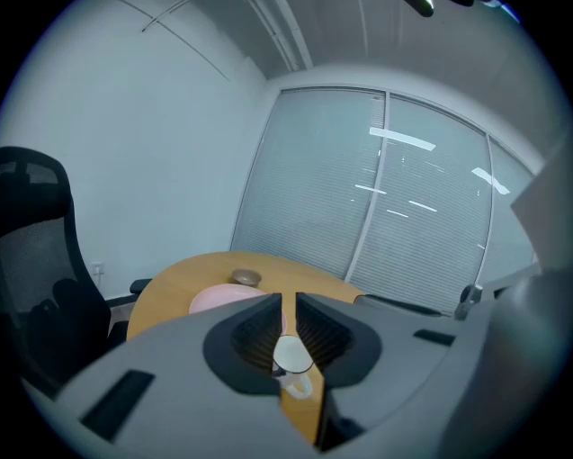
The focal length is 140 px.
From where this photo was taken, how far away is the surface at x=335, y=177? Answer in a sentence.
The estimated depth of the surface at x=335, y=177 from the camera is 35.6 inches.
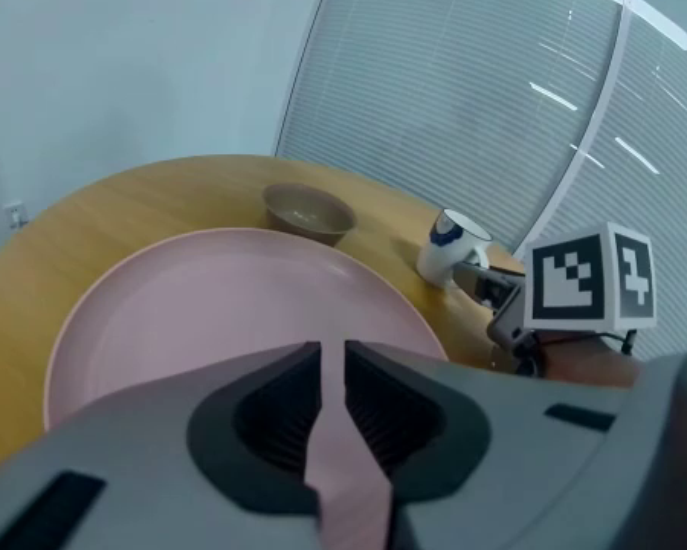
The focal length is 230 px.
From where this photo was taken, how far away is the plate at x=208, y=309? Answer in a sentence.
The estimated depth of the plate at x=208, y=309 from the camera is 6.1 inches.
